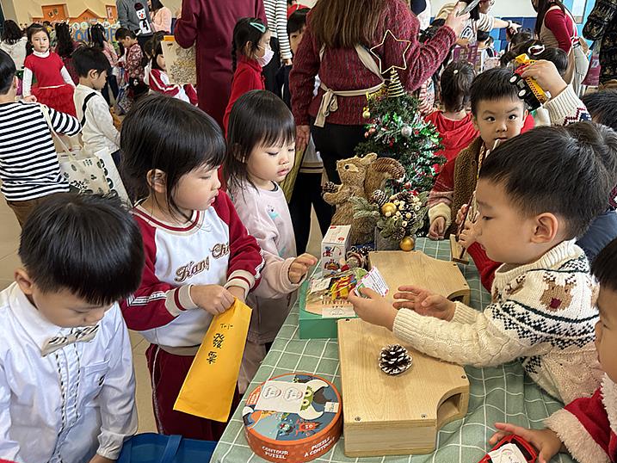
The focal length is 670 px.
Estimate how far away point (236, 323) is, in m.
1.201
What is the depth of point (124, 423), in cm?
116.9
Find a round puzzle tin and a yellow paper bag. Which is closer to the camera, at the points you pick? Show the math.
Round puzzle tin: pixel (293, 418), depth ≈ 101.0 cm
Yellow paper bag: pixel (216, 366), depth ≈ 115.3 cm
Depths: 101.0 < 115.3
Answer: round puzzle tin
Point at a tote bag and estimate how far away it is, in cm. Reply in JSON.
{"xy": [88, 168], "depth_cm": 201.0}
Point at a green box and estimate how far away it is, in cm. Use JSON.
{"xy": [314, 320], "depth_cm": 118.9}
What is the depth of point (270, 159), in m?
1.489
